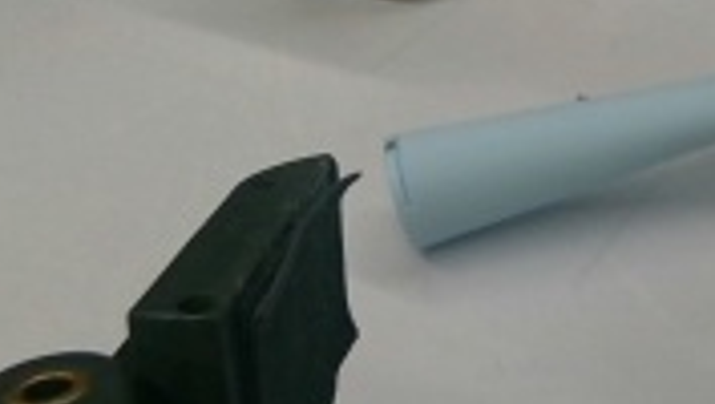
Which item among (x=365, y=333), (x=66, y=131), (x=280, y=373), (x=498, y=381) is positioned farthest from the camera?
(x=66, y=131)

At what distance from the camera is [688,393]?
0.586ft

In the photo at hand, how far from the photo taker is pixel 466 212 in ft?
0.72

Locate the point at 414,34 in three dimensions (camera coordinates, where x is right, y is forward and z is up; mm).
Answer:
(22, 328, 62)

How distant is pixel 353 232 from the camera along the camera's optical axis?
0.25m

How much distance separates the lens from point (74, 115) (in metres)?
0.34

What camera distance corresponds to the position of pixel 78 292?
257 mm

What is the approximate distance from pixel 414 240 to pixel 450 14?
142mm

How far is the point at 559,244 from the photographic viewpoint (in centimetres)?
22.3

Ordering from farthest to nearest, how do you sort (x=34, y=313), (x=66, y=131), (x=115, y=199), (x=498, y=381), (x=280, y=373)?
(x=66, y=131) > (x=115, y=199) > (x=34, y=313) > (x=498, y=381) > (x=280, y=373)

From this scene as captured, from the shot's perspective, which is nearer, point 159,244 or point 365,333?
point 365,333

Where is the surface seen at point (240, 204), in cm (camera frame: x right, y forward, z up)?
(-1.1, 9.3, 0.0)

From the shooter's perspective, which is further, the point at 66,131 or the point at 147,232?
the point at 66,131

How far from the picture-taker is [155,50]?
14.34 inches

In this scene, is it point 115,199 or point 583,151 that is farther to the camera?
point 115,199

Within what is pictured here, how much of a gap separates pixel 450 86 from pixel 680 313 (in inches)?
4.96

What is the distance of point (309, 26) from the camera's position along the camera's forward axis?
0.35 meters

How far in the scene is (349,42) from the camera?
1.102 feet

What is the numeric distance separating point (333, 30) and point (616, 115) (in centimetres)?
16.0

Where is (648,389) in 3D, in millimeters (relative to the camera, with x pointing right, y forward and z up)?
(63, 182, -41)

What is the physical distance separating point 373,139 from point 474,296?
3.18 inches

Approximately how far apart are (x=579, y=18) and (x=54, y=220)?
188mm
